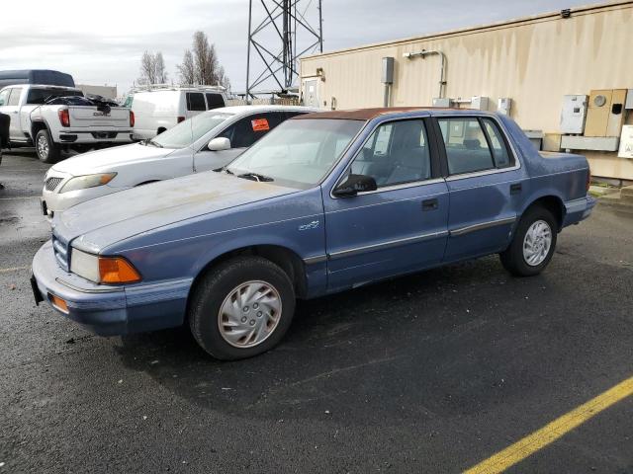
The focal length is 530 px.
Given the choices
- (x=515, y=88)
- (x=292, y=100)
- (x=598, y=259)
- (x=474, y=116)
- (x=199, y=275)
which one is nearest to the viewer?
(x=199, y=275)

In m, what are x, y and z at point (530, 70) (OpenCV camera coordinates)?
(4.46, -3.47, 11.02)

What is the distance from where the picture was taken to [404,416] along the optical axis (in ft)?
9.43

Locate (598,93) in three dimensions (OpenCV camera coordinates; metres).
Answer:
(5.27, -2.69, 9.88)

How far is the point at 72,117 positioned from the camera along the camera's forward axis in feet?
41.8

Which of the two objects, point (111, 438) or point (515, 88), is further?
point (515, 88)

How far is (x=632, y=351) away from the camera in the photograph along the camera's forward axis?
11.9ft

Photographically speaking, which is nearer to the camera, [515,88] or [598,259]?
[598,259]

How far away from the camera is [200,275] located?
10.9 ft

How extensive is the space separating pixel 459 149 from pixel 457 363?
1.90m

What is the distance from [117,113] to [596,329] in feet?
41.1

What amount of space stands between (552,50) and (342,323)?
905cm

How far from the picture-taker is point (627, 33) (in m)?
9.36

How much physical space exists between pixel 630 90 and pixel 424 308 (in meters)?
7.65

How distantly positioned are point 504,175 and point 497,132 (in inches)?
16.4

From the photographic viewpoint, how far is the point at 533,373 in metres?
3.31

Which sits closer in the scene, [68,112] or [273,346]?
[273,346]

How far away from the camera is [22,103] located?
1436cm

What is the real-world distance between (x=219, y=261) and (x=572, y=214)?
3.67 meters

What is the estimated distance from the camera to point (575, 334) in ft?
12.7

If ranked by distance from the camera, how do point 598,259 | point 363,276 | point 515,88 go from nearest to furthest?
point 363,276 < point 598,259 < point 515,88

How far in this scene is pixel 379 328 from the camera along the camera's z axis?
3.98 meters

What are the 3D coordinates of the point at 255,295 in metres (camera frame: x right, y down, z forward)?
(-0.39, 0.38, 3.42)
